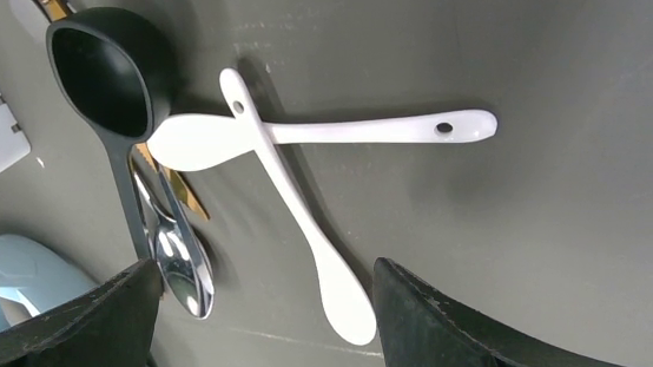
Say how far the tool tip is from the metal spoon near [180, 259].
Straight-line range from the fingertips to the metal spoon near [180, 259]: 8.9cm.
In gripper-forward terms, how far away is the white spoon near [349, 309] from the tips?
Along the gripper's pointing direction, the white spoon near [349, 309] lies ahead of the fingertips by 1.3cm.
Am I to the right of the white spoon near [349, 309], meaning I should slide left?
no
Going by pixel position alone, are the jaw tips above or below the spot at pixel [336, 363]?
The jaw tips appear above the spot at pixel [336, 363] in the picture.
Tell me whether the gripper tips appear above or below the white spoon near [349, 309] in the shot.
The gripper tips appear above the white spoon near [349, 309] in the shot.
